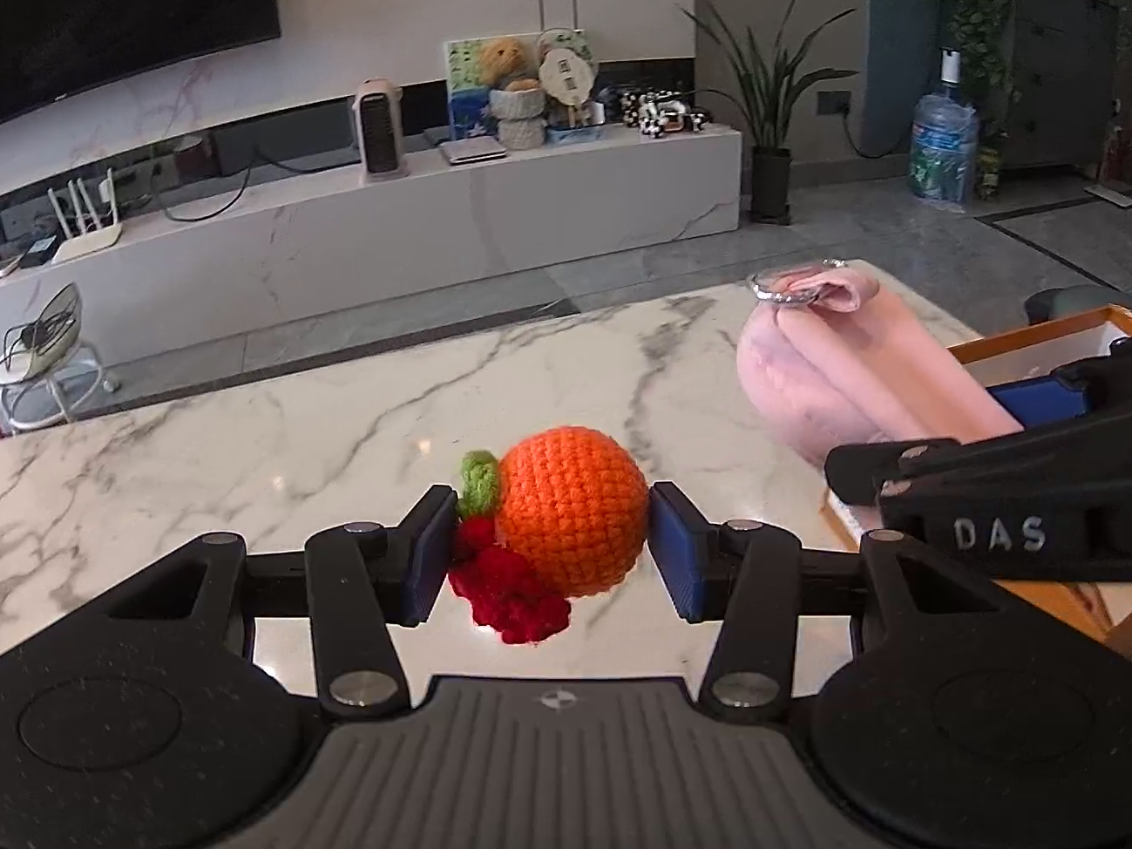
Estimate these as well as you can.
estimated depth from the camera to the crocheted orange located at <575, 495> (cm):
13.5
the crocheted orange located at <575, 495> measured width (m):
0.032
